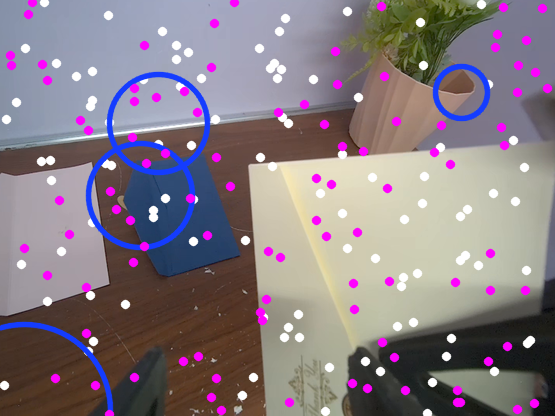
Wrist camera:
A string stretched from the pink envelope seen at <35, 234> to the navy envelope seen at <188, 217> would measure 0.213 m.
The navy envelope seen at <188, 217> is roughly 0.145 m across.
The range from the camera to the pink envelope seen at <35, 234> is 0.372 m.
